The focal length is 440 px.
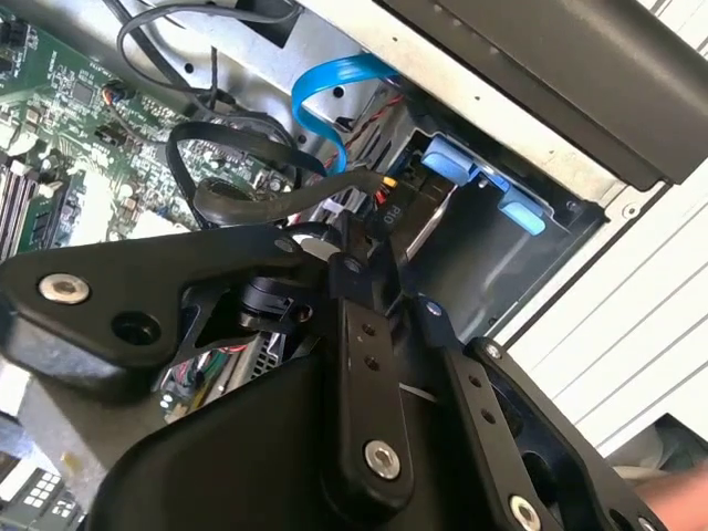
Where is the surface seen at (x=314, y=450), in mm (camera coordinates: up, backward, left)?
(-31, -71, 6)

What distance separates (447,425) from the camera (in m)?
0.09

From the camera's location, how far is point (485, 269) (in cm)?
20.2

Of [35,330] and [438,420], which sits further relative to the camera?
[438,420]

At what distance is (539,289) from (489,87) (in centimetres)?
7.3

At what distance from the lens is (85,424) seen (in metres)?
0.06

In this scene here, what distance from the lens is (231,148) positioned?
0.925ft

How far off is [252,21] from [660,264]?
0.32 m

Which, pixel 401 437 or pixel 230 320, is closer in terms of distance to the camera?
pixel 401 437

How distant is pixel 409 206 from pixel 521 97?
5.1 centimetres

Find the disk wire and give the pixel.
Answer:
(360, 184)

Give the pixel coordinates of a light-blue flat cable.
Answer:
(321, 83)

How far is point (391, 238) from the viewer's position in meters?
0.15

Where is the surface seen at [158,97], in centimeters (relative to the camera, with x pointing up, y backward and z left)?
(10.6, -27.8, 12.4)

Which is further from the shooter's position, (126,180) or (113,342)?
(126,180)

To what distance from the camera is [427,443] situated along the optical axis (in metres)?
0.08

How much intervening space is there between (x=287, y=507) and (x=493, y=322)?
0.13 metres

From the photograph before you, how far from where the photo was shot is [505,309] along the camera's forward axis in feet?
0.56

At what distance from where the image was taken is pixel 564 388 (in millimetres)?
384
